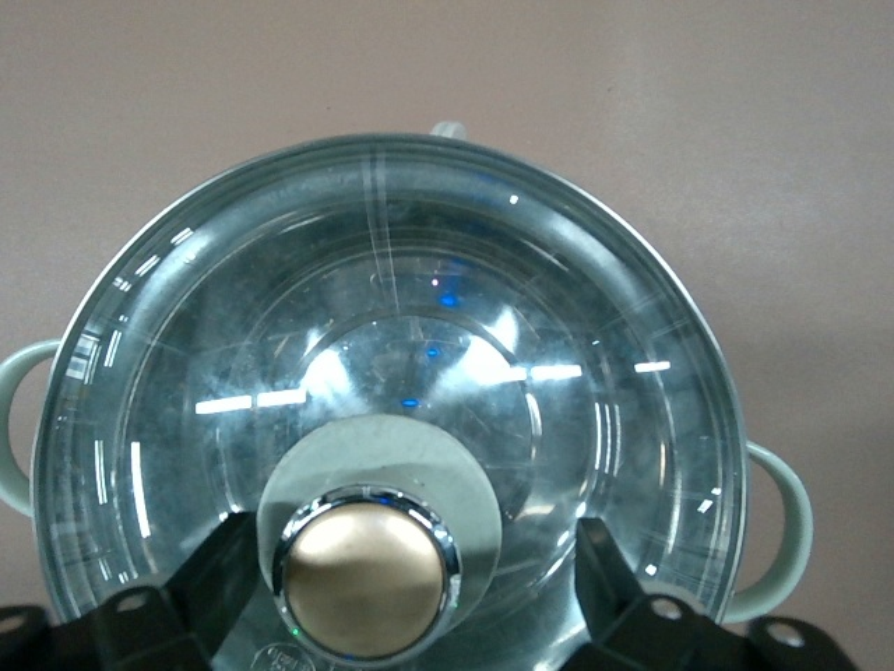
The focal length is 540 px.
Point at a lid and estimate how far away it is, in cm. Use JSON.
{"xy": [426, 280], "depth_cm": 19.0}
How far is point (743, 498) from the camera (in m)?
0.169
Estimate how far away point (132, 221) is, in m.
0.312
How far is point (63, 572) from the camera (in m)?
0.169
